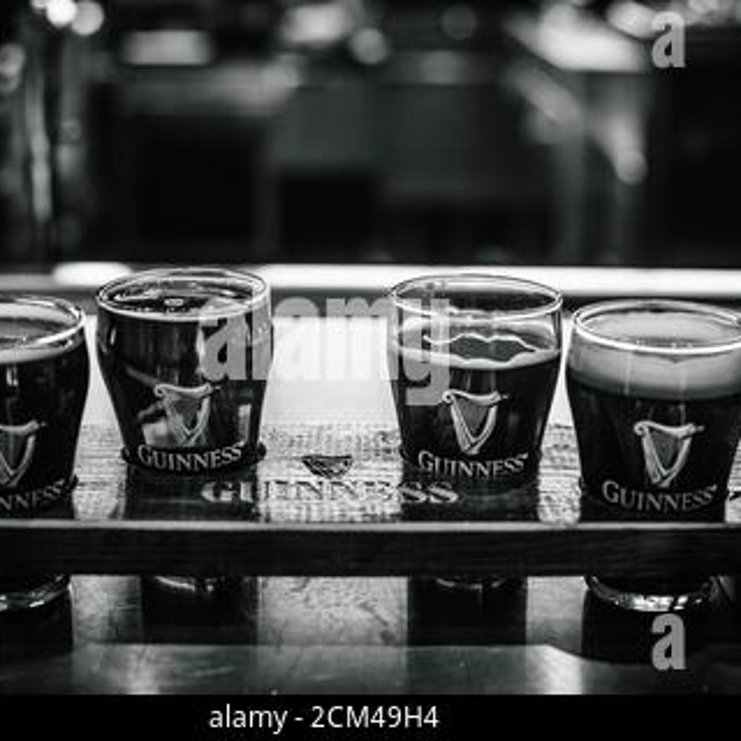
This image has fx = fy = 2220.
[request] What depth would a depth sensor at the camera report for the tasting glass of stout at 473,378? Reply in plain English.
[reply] I'd estimate 73.3 cm.
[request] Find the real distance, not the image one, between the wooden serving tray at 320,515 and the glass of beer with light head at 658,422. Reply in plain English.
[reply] Approximately 11.4 cm.
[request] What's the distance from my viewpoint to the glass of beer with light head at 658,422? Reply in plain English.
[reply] It's roughly 71.6 cm from the lens.
